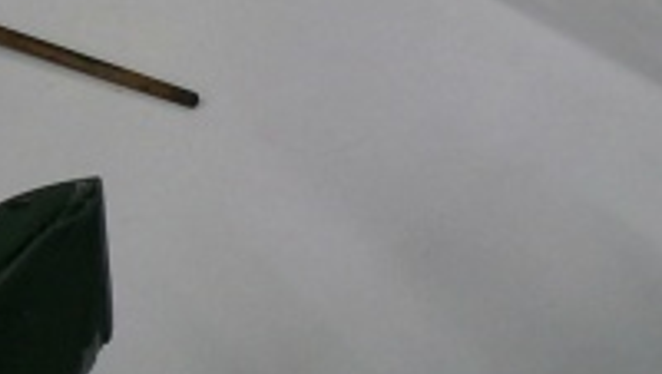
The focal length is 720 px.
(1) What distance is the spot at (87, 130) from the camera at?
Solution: That's 19.8 cm.
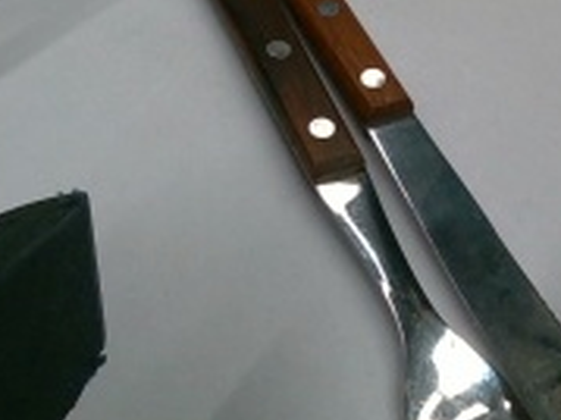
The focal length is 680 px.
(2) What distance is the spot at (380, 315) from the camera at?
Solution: That's 13.5 cm.
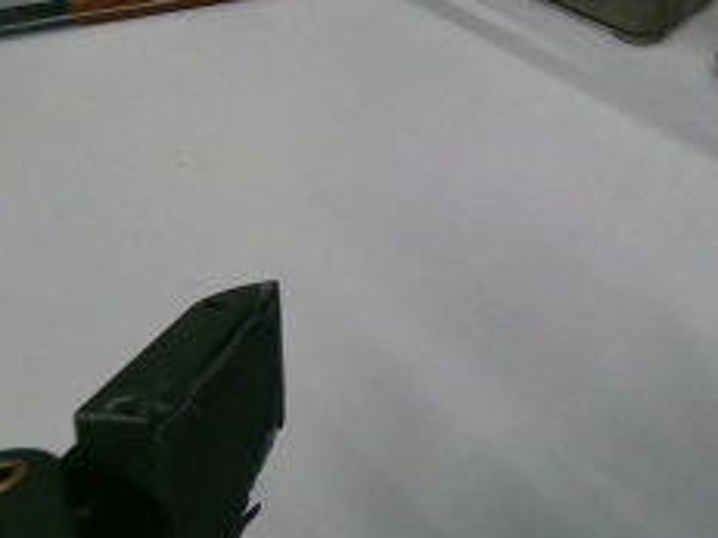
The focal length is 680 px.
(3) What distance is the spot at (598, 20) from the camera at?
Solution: That's 21.8 cm.
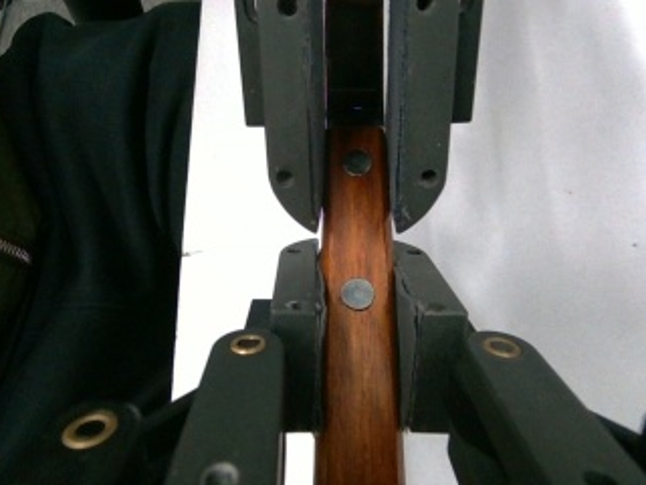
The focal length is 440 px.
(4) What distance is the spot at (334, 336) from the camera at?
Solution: That's 7.0 cm.
